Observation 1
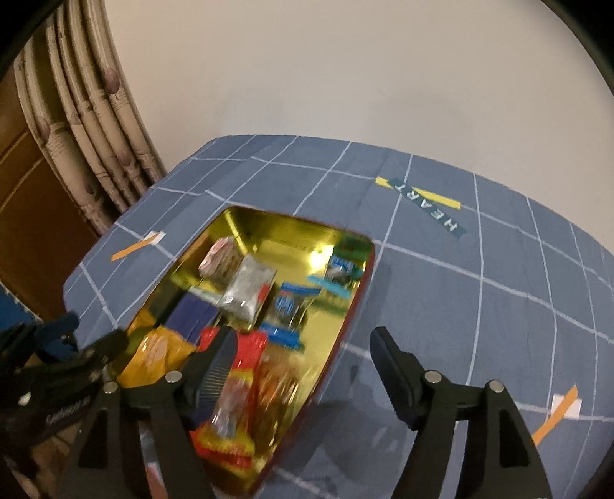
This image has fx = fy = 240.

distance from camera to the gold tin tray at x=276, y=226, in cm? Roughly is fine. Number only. 26
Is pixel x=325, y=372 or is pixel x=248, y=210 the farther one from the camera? pixel x=248, y=210
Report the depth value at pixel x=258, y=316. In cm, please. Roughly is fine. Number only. 21
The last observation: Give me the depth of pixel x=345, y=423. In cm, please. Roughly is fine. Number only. 15
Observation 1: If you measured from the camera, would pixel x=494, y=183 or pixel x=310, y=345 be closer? pixel x=310, y=345
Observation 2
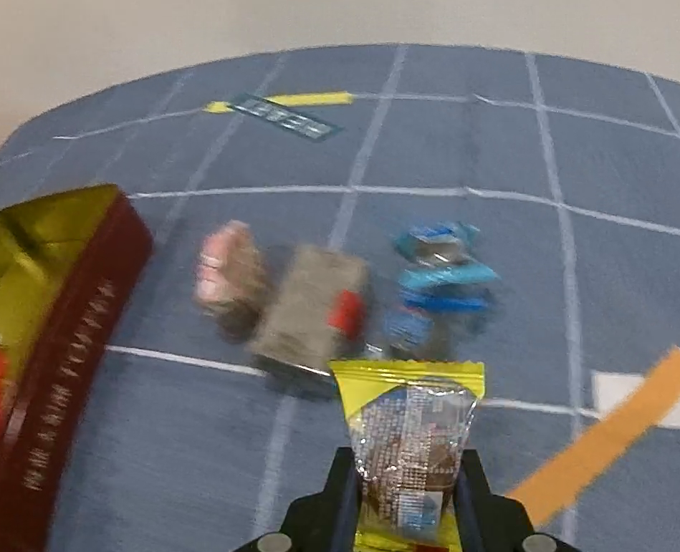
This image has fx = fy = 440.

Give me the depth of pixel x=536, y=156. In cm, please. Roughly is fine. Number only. 26
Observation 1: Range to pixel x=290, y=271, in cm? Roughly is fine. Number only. 25
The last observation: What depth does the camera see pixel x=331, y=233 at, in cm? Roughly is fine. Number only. 25
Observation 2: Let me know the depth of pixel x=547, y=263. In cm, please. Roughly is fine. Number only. 21
